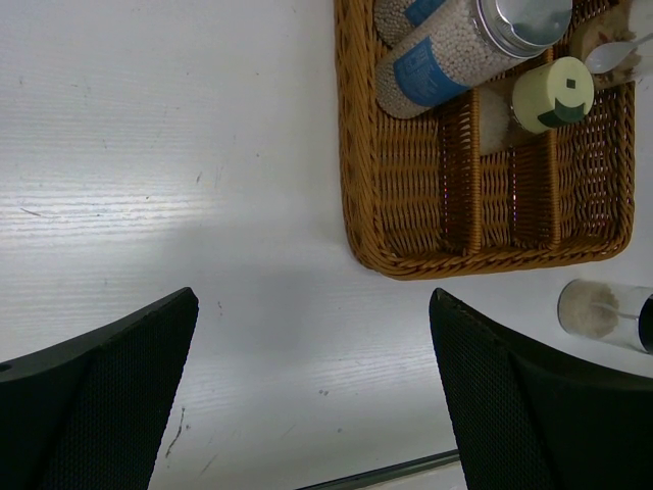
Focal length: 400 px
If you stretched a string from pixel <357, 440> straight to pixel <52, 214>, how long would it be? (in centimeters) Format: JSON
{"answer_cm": 31.2}
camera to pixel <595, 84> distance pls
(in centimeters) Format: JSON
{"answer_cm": 36.8}
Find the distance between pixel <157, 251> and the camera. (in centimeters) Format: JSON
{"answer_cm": 30.3}
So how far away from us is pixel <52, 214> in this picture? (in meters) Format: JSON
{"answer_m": 0.278}
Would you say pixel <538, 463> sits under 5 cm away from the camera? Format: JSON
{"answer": false}
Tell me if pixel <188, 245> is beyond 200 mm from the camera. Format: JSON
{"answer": true}
